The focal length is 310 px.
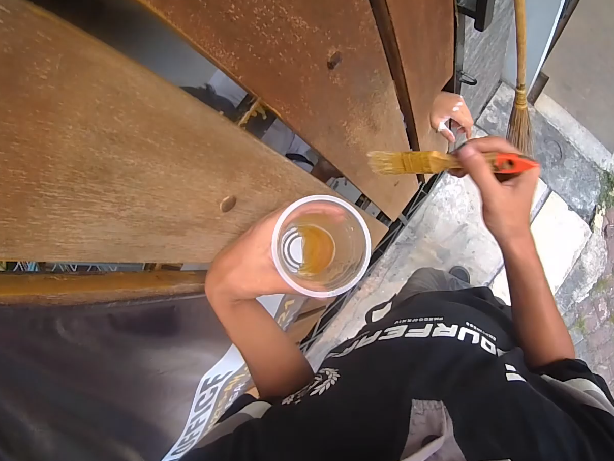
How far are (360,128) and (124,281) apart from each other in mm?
332

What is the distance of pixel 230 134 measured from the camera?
23.3cm

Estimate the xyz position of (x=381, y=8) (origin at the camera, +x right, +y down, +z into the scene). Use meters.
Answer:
(0.068, -0.235, 0.261)

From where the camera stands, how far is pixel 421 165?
304mm

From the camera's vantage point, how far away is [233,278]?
0.30 metres

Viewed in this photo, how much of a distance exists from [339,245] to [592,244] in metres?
1.59

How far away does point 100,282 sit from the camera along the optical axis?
0.22m

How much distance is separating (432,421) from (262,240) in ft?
0.71

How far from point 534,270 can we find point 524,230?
0.05m

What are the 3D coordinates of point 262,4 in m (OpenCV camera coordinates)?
(-0.036, -0.151, 0.168)

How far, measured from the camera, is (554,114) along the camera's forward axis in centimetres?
117.0

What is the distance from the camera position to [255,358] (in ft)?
1.14

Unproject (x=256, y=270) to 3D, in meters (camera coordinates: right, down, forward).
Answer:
(-0.048, 0.037, 0.293)

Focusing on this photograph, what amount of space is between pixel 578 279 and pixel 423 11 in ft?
5.01

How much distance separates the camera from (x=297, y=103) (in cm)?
27.2

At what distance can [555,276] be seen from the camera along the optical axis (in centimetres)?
113.7

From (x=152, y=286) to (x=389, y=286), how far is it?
4.045ft

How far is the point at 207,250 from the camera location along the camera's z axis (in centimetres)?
31.1
